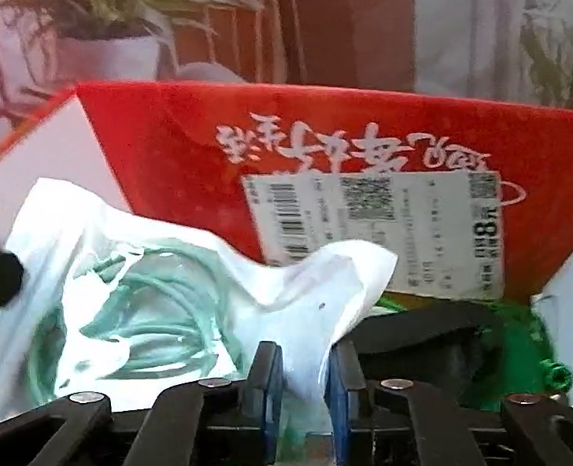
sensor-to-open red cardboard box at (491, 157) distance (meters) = 0.25
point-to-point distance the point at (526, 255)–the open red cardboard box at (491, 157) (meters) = 0.06
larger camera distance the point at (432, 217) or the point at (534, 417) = point at (432, 217)
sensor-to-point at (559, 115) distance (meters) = 0.23
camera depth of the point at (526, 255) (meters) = 0.27
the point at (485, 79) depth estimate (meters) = 0.49
